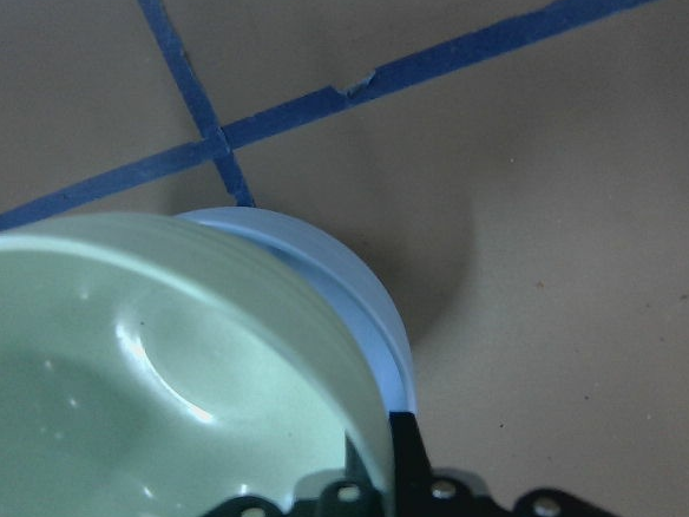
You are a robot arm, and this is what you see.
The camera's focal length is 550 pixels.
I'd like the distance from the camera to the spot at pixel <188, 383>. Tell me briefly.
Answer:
The camera sees the spot at pixel <188, 383> at a depth of 193 millimetres.
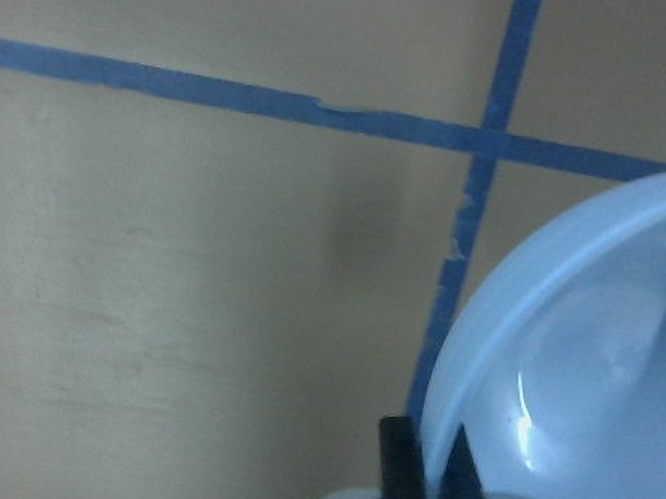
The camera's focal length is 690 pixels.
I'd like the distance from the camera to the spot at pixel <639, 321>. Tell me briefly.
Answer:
The camera sees the spot at pixel <639, 321> at a depth of 180 millimetres.
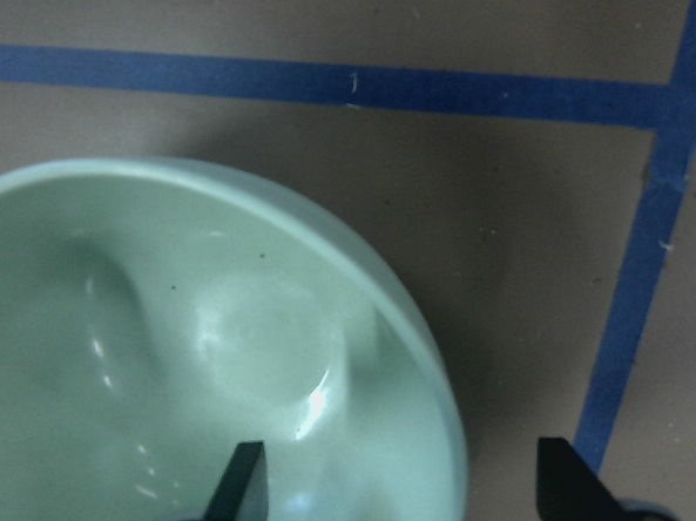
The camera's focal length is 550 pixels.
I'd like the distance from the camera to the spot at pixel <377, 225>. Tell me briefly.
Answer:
The camera sees the spot at pixel <377, 225> at a depth of 152 millimetres.
